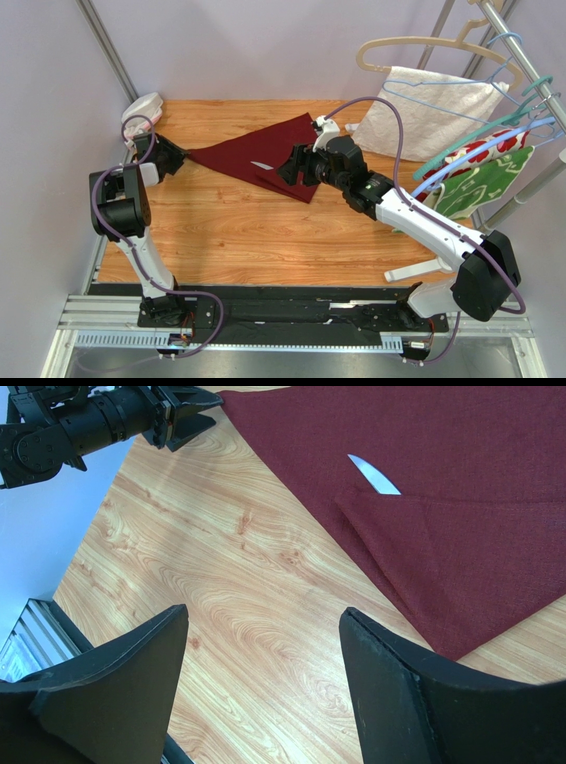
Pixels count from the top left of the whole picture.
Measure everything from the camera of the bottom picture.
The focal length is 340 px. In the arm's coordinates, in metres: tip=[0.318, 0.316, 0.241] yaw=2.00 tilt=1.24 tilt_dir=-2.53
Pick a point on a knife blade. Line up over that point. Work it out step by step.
Knife blade: pixel (373, 474)
Going straight down, the gripper lands at: (370, 651)
Error right in the image ≈ 0.024 m
Error up in the image ≈ 0.190 m
Image right, in the arm's axes = (cos(yaw), sin(yaw)) = (cos(2.00), sin(2.00)) = (-0.416, 0.909)
Image up, in the arm's axes = (-sin(yaw), cos(yaw)) = (-0.909, -0.416)
Move = error right × image right + error up × image up = 0.024 × (-0.416, 0.909) + 0.190 × (-0.909, -0.416) = (-0.183, -0.057) m
Goal = tip + move = (0.318, 0.316) + (-0.183, -0.057) = (0.135, 0.259) m
Distance to move = √((-0.183)² + (-0.057)²) = 0.192 m
Lined up before moving (within 0.02 m)? 0.192 ≥ 0.02, so no
